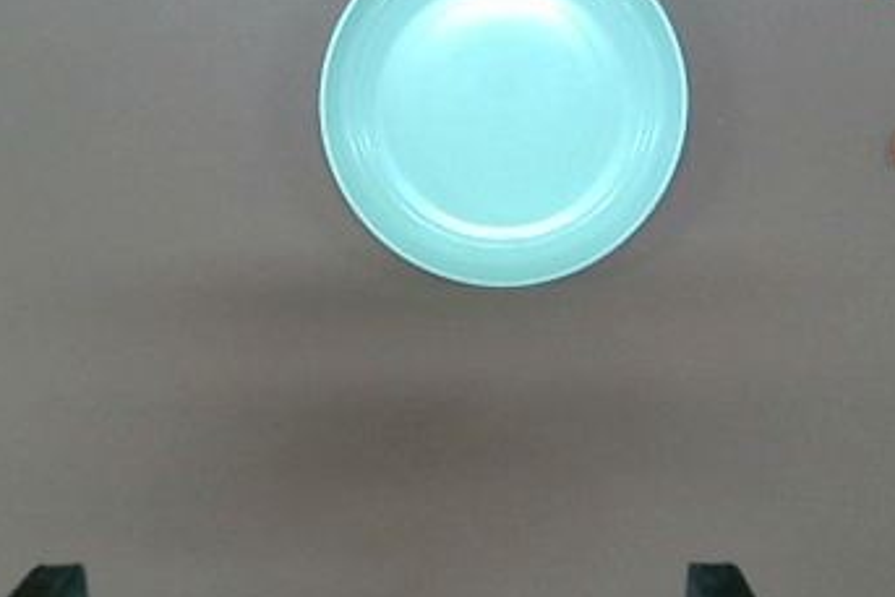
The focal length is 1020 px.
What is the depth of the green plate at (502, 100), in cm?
54.2
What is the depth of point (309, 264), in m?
0.579
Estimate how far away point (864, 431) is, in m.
0.592
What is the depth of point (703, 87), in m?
0.563
